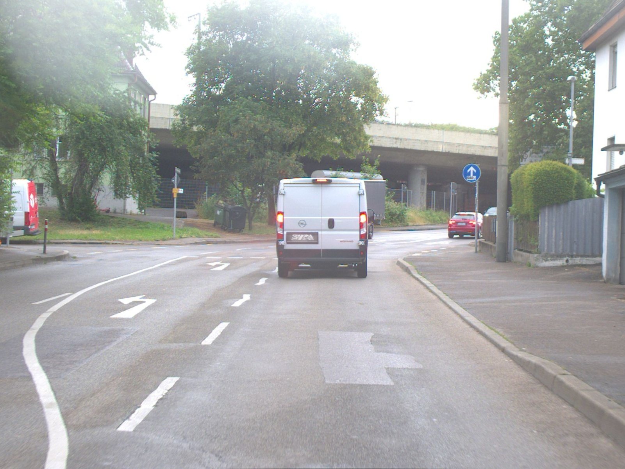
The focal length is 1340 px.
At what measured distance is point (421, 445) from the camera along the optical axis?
344 inches

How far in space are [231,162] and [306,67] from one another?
718cm

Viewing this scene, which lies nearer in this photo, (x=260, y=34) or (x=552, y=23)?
(x=552, y=23)

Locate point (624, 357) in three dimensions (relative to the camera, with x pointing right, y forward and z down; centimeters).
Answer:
(317, 1356, 124)

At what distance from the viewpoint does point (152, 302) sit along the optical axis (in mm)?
21288

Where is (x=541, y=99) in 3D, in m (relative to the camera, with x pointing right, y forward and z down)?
(10.40, 60.50, -6.06)

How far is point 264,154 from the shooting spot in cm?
7304

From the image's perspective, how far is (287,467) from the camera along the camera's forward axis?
25.9 ft

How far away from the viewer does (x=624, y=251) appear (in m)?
28.6

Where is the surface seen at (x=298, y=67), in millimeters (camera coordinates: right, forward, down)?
(-792, 73595, -9143)

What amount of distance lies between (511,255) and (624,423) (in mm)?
27281

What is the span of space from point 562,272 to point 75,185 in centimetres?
3867

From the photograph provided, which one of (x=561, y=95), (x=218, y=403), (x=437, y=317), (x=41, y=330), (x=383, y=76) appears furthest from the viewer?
(x=383, y=76)

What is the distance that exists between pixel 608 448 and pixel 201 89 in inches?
2698

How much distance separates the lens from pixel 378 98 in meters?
77.6

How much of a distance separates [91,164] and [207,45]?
1529 centimetres

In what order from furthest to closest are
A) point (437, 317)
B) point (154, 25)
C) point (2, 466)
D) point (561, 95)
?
point (561, 95), point (154, 25), point (437, 317), point (2, 466)

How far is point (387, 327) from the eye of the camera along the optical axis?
17732 mm

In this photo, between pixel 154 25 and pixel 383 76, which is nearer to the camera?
pixel 154 25

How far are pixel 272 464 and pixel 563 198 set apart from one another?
81.1 ft

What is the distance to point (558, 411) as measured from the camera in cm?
1018

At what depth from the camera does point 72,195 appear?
6535 centimetres

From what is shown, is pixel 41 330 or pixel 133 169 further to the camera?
pixel 133 169
